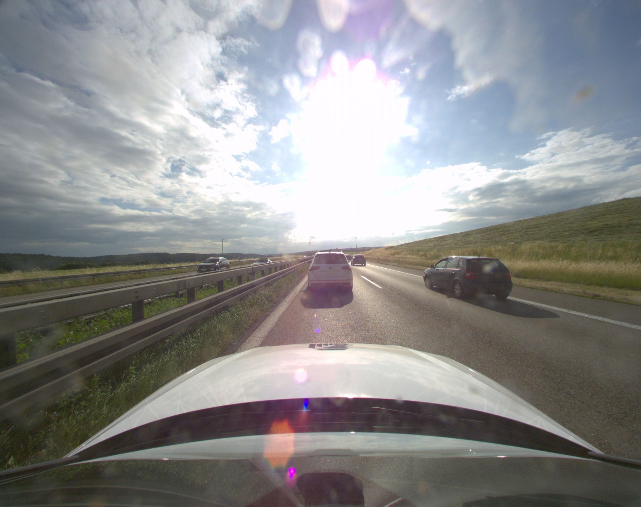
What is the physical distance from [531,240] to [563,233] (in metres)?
4.26

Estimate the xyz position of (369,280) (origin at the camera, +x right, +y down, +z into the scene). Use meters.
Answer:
(2.50, 1.60, 13.53)

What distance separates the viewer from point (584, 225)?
43.6 m

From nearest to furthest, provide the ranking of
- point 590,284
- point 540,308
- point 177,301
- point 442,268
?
point 177,301 < point 540,308 < point 442,268 < point 590,284

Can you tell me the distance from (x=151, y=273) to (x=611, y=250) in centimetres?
4004

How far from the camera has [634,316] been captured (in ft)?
18.6

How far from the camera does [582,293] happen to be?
8.93m

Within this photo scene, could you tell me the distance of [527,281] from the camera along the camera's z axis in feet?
44.0

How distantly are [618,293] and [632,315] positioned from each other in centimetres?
444

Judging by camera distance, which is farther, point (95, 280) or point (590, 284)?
point (95, 280)

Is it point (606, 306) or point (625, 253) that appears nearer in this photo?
point (606, 306)

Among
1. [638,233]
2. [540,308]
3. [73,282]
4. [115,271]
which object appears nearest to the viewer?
[540,308]

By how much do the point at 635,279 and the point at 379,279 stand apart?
10.4m

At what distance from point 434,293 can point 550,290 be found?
17.3 ft

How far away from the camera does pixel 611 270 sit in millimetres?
11515

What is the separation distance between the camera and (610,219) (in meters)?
42.4

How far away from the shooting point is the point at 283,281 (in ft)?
34.6

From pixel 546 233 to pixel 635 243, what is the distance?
84.9ft

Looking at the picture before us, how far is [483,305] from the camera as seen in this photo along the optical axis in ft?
22.8

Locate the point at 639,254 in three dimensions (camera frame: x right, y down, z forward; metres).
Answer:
(23.54, 0.18, 17.95)

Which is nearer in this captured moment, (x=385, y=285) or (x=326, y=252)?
(x=326, y=252)

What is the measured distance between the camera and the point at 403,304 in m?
7.08

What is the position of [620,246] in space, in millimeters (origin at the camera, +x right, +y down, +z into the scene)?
(26722, -486, 21706)
